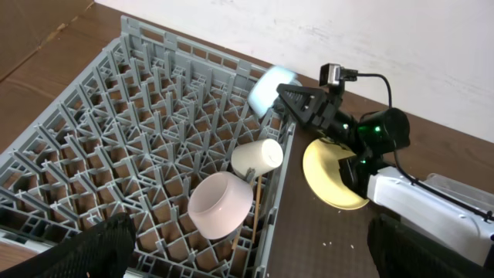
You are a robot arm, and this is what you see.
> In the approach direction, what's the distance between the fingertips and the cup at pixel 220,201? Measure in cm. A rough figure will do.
approx. 24 cm
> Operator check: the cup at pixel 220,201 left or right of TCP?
left
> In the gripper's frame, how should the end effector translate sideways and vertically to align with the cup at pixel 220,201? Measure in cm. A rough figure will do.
left by 4 cm; down by 19 cm
